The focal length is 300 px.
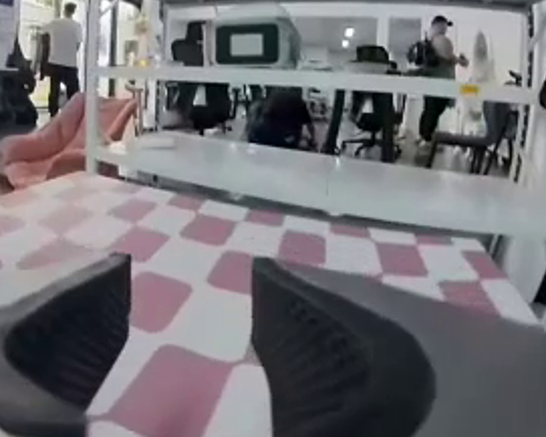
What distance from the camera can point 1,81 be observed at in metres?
2.573

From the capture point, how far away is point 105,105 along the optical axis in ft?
5.482

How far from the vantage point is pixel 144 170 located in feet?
3.590

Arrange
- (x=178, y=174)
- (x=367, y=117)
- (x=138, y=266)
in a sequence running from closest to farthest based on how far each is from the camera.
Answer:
(x=138, y=266) < (x=178, y=174) < (x=367, y=117)

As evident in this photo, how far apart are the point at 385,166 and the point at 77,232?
1407 millimetres

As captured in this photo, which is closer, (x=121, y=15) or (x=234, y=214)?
(x=234, y=214)

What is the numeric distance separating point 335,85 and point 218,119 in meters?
1.598

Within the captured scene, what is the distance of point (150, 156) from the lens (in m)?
1.163

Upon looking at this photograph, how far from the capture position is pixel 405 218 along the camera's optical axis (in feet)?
3.292

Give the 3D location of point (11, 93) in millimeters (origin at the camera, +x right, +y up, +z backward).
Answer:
(-3409, 1420, -2790)

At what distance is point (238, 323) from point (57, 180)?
19.68 inches

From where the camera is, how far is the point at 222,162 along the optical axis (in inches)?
48.62

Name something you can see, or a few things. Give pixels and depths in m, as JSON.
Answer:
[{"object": "cloth", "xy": [190, 260], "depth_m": 0.392}]

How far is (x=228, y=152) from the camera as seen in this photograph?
1.393 meters

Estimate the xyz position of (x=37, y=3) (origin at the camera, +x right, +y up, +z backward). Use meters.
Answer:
(-3.524, 3.090, -2.862)

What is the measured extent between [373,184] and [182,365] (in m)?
1.108

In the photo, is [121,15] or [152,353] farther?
[121,15]

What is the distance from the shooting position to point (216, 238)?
1.487ft
